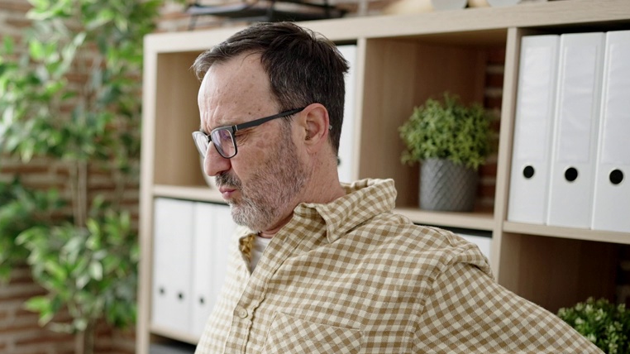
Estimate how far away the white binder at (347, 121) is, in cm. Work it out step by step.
Edge pixels: (346, 44), (346, 182)
Physical span ≈ 35.1 cm
Span in pixels = 182 − 44 = 138 px
Focal length ≈ 990 px
Distance from the camera = focal length × physical span ÷ span in pixels = 990 × 35.1 ÷ 138 = 251.8 cm
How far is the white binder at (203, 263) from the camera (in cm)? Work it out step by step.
Edge pixels: (202, 203), (198, 338)
Physical span ≈ 39.0 cm
Span in pixels = √((202 − 198)² + (338 − 203)²) = 135 px
Distance from the camera = focal length × physical span ÷ span in pixels = 990 × 39.0 ÷ 135 = 286.0 cm
